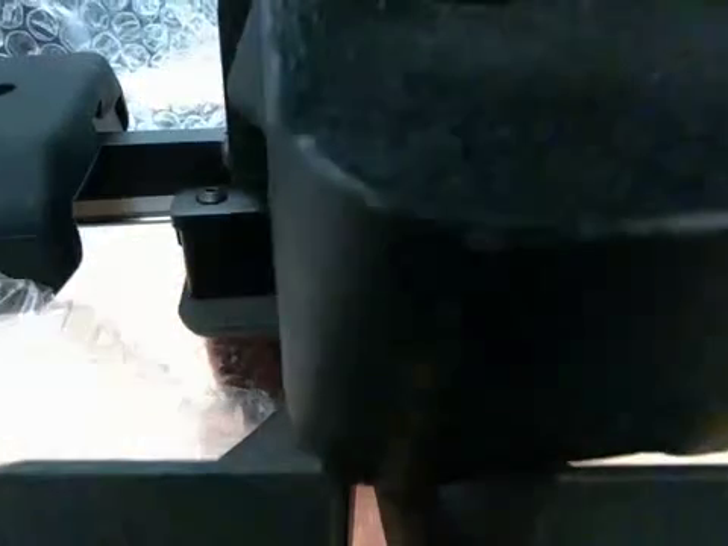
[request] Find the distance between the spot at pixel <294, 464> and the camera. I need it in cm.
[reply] 3.6
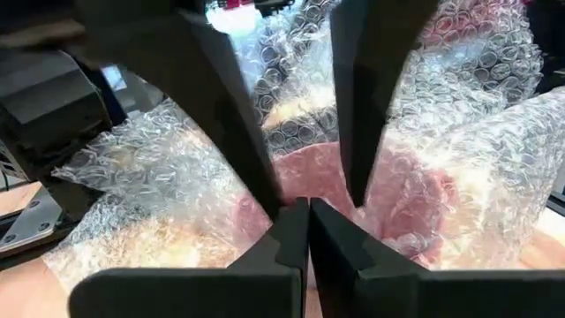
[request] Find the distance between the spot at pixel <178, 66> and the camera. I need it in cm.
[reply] 8.4
